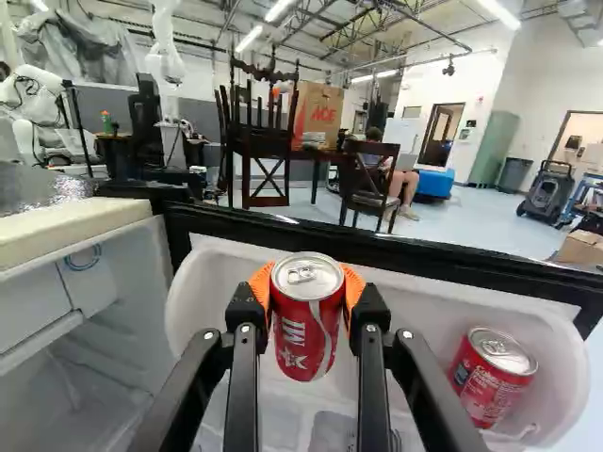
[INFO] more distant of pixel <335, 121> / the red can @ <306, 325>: pixel <335, 121>
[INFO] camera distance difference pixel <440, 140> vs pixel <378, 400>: 20 ft
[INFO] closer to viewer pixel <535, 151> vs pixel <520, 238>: pixel <520, 238>
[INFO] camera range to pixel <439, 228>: 9 ft
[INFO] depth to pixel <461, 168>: 19 ft
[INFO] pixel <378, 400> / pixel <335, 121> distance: 9 ft
